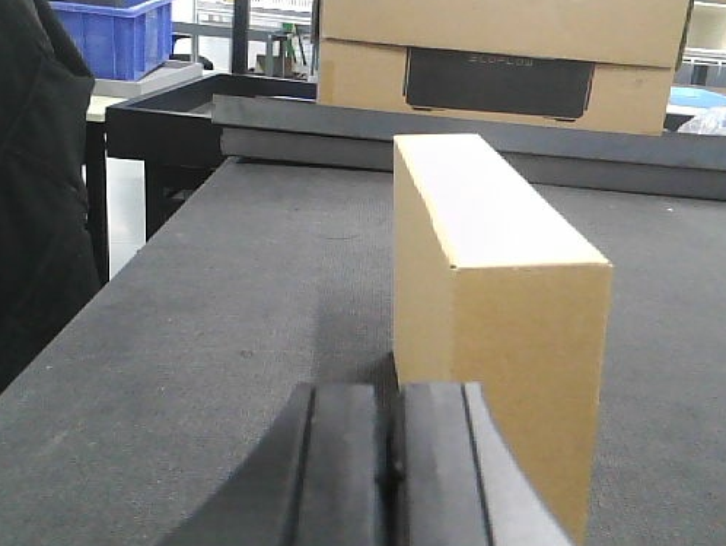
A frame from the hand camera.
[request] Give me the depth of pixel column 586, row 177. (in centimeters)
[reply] 96.0 cm.
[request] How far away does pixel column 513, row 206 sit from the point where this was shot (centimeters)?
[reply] 30.6 cm.
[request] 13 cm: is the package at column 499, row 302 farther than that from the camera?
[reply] Yes.
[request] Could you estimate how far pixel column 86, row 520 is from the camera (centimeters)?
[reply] 33.3 cm.
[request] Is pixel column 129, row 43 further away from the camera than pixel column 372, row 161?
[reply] Yes.
